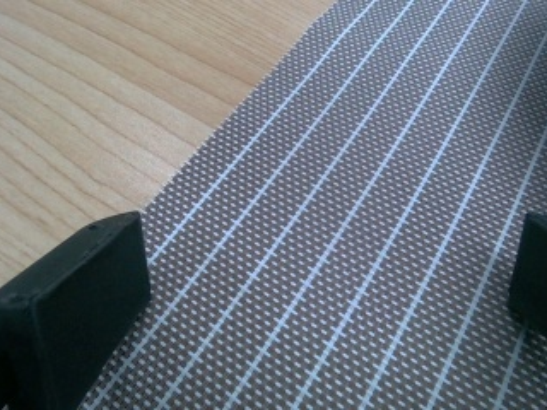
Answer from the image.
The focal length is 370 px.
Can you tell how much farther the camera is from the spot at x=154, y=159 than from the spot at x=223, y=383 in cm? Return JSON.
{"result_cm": 3.0}
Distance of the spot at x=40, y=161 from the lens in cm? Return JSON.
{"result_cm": 11.9}
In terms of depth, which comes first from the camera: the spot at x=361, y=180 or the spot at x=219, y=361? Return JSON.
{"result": "spot at x=219, y=361"}
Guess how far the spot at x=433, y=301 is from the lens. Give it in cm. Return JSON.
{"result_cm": 9.2}
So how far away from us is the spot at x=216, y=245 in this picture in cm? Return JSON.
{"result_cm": 10.2}
